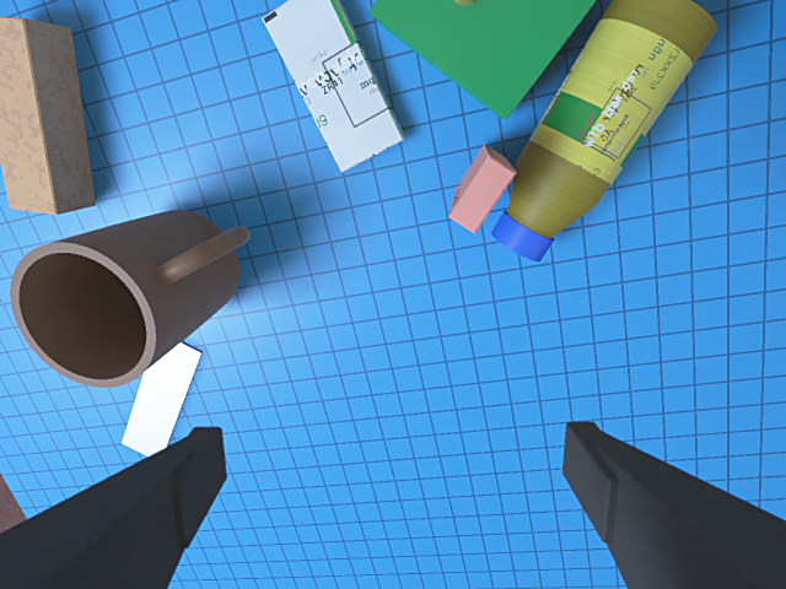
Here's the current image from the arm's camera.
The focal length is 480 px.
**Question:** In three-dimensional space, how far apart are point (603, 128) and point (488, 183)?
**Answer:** Approx. 2.4 inches.

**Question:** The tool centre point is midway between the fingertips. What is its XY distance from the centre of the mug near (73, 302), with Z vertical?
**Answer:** Approx. 6.5 inches.

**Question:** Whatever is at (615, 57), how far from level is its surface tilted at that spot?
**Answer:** Approx. 31 deg.

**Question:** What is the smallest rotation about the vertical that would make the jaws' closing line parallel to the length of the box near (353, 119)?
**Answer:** Approx. 64 deg.

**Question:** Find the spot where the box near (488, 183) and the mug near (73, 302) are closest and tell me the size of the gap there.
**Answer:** Approx. 4.3 inches.

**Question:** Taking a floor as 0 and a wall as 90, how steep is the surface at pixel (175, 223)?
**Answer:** Approx. 88 deg.

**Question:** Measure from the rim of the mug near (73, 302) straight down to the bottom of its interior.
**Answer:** Approx. 3.4 inches.

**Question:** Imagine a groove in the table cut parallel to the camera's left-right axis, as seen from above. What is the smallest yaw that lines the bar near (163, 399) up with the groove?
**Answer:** Approx. 64 deg.

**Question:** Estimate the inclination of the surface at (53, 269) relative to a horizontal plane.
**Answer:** Approx. 90 deg.

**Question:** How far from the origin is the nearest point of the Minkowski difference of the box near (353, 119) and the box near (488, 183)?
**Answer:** Approx. 1.5 inches.

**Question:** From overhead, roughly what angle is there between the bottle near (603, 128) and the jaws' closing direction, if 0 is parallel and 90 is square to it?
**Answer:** Approx. 63 deg.

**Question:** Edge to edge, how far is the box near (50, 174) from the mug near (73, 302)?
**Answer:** Approx. 1.2 inches.

